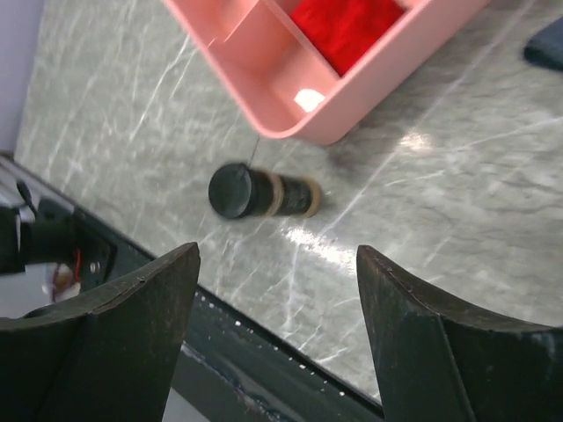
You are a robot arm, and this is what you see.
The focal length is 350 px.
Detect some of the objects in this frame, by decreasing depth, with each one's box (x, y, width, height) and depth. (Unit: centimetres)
- pink plastic bin: [165, 0, 324, 145], 33.2 cm
- red cloth: [291, 0, 114, 76], 24.1 cm
- black cylindrical bottle: [208, 163, 114, 56], 22.7 cm

